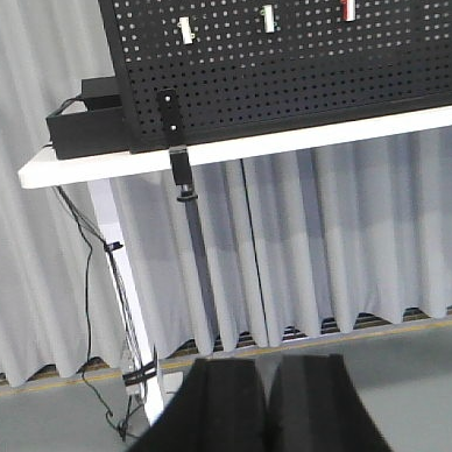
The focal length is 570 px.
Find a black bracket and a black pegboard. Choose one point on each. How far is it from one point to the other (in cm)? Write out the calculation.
Black bracket: at (168, 100), depth ~ 91.5 cm
Black pegboard: at (414, 53), depth ~ 94.6 cm
Gap in the image plane ~ 40.7 cm
Depth gap = 94.6 - 91.5 = 3.1 cm
Total distance = sqrt(gap in the image plane**2 + depth gap**2) = sqrt(40.7**2 + 3.1**2) = 40.8 cm
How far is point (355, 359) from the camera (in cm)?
177.3
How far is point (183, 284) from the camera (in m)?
1.78
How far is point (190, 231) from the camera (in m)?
1.70
